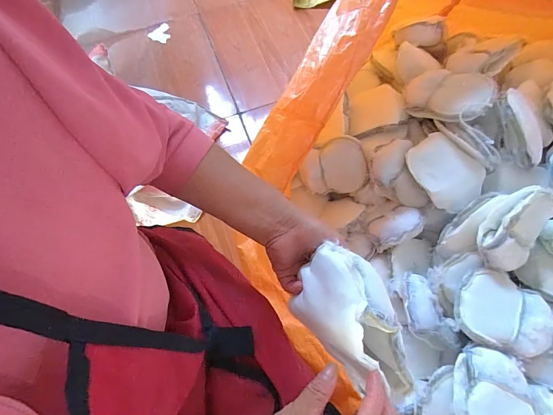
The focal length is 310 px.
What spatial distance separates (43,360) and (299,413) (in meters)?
0.200

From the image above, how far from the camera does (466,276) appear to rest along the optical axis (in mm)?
626

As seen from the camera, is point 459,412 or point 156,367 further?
point 459,412

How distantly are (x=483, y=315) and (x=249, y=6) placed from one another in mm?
1335

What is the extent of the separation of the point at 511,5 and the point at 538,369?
75.3 centimetres

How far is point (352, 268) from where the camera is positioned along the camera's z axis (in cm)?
30.6

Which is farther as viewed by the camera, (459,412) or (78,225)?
(459,412)

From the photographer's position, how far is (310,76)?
594mm

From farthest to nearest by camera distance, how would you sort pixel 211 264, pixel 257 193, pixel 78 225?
pixel 211 264, pixel 257 193, pixel 78 225

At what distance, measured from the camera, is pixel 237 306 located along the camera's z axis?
15.24 inches

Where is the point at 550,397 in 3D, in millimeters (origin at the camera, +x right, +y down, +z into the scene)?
(491, 340, 562)

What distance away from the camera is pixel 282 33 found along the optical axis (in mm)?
1257

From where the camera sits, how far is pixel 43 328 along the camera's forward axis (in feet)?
0.528

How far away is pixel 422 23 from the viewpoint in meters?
0.800

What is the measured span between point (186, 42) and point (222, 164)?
1.067 metres

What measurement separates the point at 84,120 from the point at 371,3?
0.561 meters

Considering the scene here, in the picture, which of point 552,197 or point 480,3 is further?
point 480,3

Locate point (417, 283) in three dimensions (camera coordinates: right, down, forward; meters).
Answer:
(0.291, 0.157, 0.648)

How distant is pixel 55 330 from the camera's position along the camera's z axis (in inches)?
6.50

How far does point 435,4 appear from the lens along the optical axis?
28.73 inches

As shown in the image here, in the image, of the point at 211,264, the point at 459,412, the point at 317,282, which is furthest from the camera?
the point at 459,412

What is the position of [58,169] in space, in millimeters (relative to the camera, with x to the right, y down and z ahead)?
(-131, -23, 189)

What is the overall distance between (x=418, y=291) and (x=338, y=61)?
475 mm
